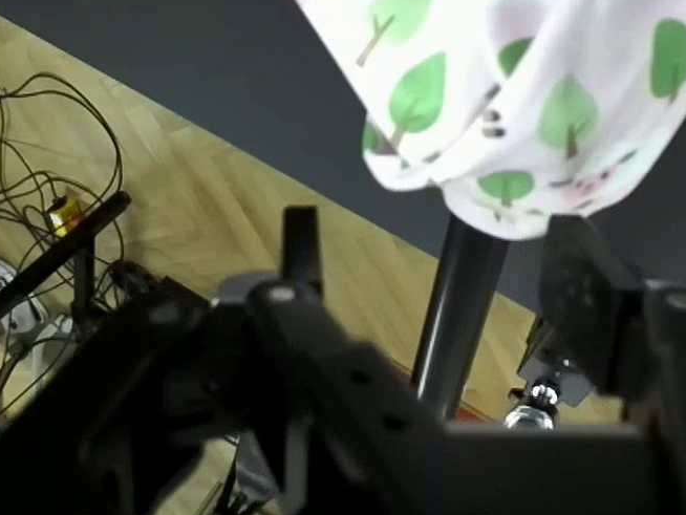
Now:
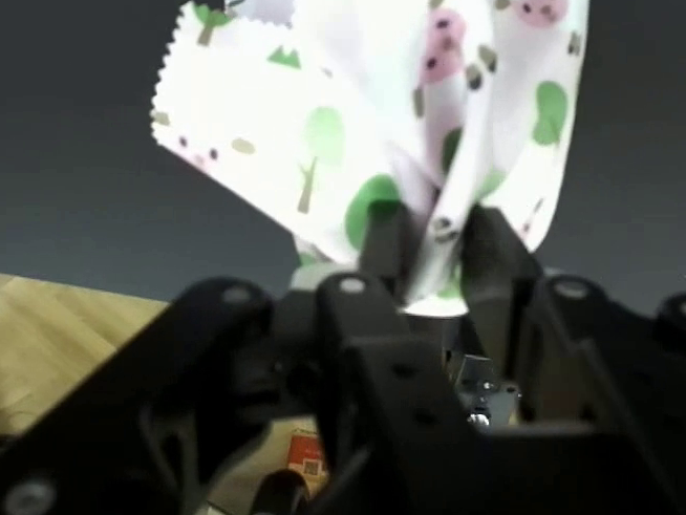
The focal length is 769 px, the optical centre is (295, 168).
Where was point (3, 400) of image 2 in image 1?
[143, 233]
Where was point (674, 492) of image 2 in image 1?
on the gripper
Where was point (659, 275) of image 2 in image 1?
out of view
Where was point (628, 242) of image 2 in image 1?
out of view
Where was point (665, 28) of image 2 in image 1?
out of view
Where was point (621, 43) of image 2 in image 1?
out of view
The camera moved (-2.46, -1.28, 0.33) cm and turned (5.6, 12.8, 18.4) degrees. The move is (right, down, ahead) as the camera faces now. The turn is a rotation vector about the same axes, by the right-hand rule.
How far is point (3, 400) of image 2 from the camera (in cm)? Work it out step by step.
Match in image 1: (143, 233)
Lens distortion: small
Corrected for the turn = (143, 233) rotated by (-5.6, -12.8, -18.4) degrees = (-4, 394)
Parallax in x = -4 − 3 = -7 px, too small to triangulate
Estimated depth ≈ 207.6 cm
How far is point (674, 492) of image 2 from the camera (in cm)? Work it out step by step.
Match in image 1: it moves with the camera, so can't triangulate
Estimated depth ≈ 7.5 cm
